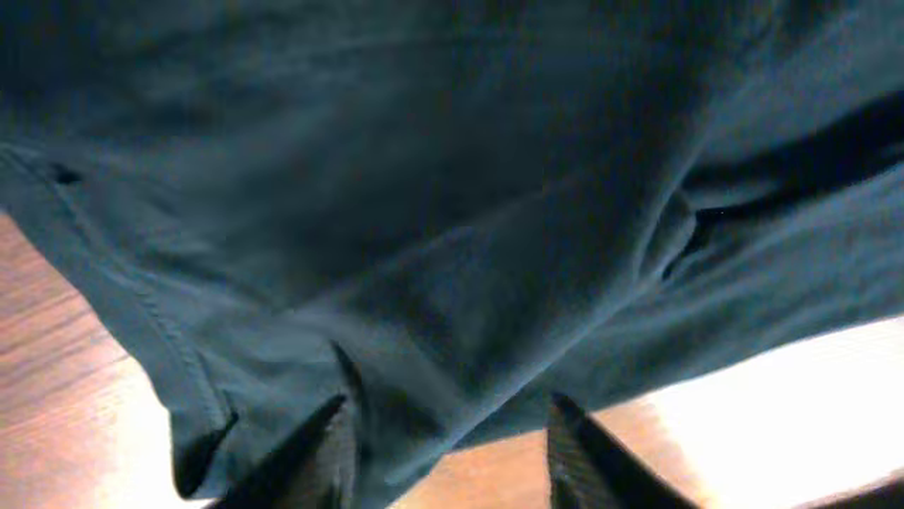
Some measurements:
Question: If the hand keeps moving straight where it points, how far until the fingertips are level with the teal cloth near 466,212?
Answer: Approximately 6.8 centimeters.

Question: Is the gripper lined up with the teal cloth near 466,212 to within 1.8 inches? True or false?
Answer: True.

